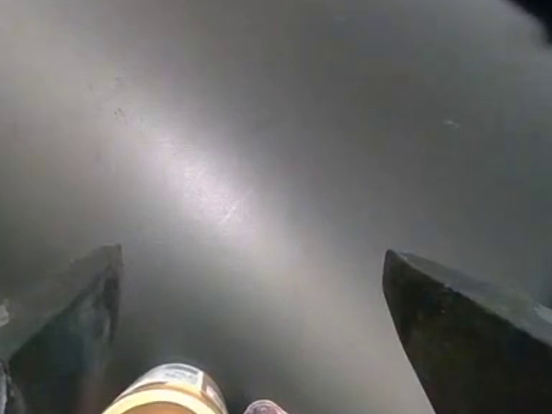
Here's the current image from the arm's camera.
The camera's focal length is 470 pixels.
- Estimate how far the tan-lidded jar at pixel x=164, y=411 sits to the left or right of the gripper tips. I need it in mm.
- left by 30mm
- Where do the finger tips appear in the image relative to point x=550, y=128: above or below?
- below
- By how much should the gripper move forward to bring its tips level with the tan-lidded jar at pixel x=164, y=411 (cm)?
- 3.3cm
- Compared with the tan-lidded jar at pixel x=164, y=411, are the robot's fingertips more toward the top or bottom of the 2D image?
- top
